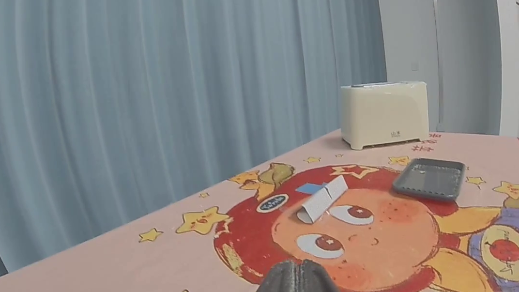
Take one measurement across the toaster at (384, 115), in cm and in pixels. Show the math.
True span: about 15.1 cm
Endpoints: (382, 83), (386, 143)
Span in pixels = sqrt((386 - 382)^2 + (143 - 83)^2) = 60 px
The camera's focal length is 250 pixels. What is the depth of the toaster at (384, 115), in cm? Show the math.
Distance = focal length * true span / span in pixels = 250 * 15.1 / 60 = 62.9 cm
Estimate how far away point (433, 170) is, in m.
0.43
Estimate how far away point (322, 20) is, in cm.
168.3
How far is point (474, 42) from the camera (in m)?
2.09
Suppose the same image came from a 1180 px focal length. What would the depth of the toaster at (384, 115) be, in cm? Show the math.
Distance = focal length * true span / span in pixels = 1180 * 15.1 / 60 = 297.0 cm
